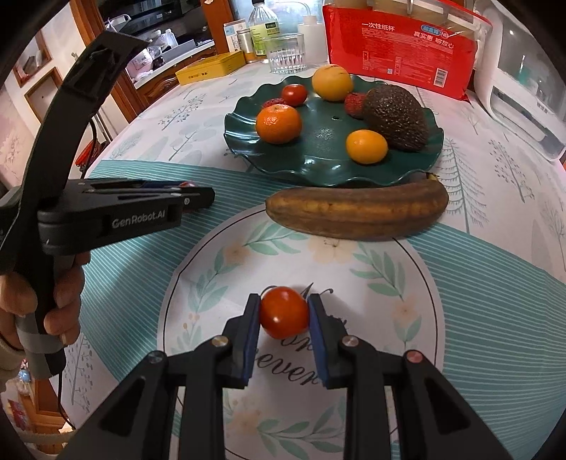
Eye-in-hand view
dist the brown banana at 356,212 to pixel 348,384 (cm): 9.2
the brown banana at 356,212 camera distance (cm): 12.2
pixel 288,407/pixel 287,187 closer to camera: pixel 288,407
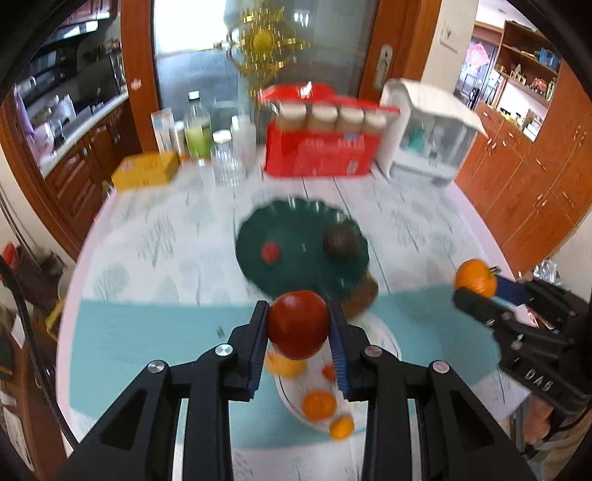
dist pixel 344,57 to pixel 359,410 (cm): 80.9
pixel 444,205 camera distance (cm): 57.3
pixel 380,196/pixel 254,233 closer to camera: pixel 254,233
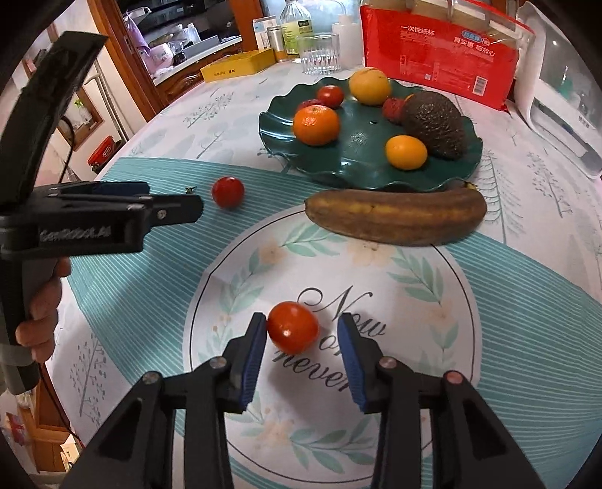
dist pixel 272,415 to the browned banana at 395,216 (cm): 13.9
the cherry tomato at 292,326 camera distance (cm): 11.5
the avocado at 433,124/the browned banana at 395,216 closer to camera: browned banana
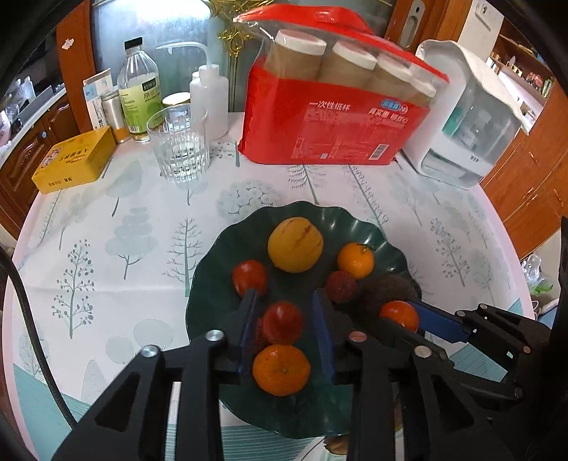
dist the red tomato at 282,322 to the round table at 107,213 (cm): 26.9
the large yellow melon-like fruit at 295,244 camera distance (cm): 18.7
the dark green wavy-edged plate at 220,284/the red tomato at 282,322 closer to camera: red tomato
